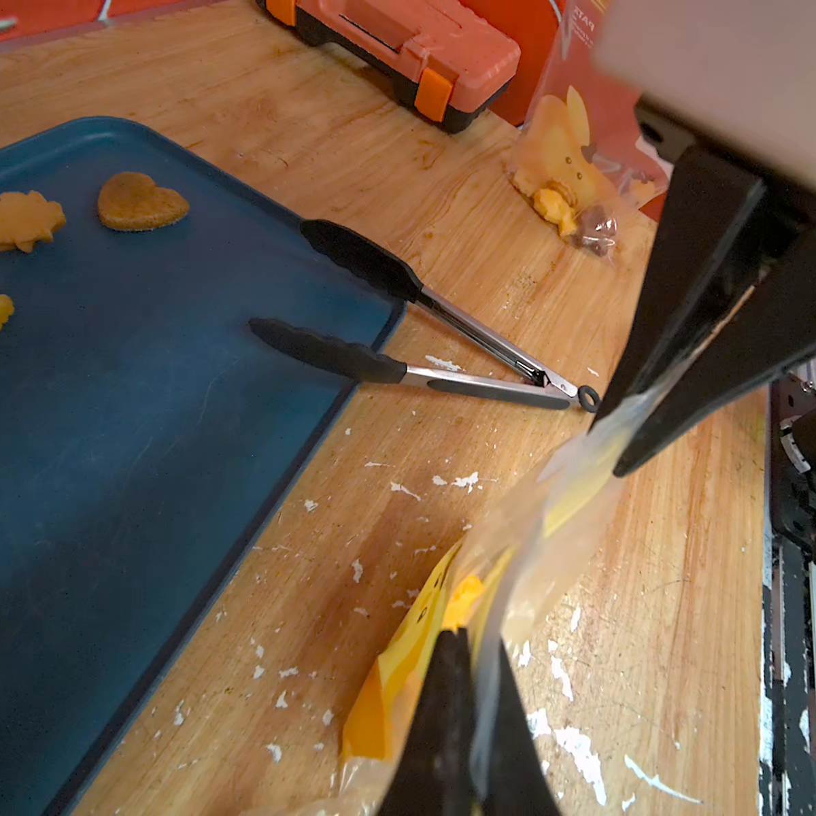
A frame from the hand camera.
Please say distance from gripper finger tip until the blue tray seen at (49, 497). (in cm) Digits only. 24.1
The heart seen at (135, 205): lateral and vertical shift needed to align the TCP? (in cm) left 23.0, up 5.5
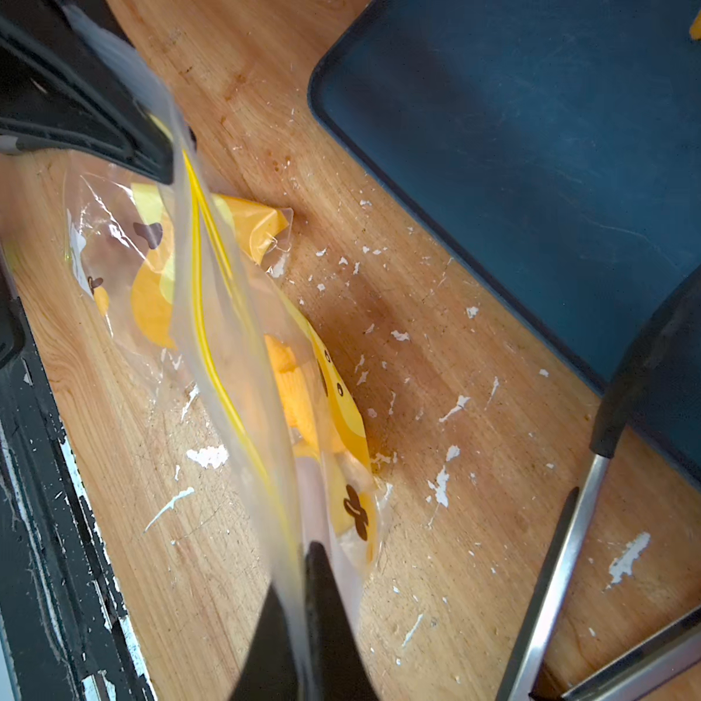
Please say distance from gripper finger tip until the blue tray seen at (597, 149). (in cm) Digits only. 26.7
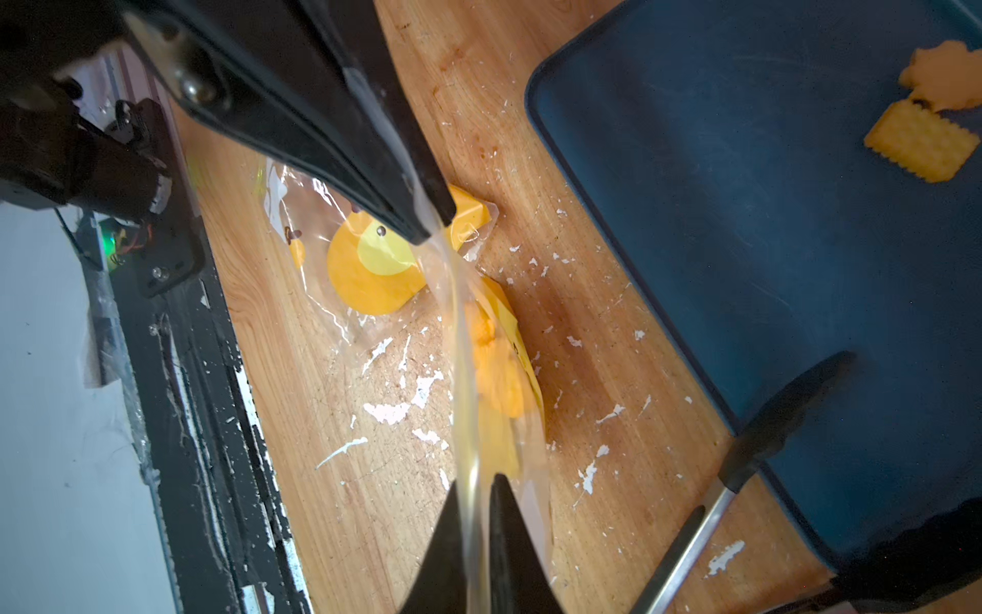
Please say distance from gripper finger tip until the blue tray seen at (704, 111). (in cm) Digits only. 28.8
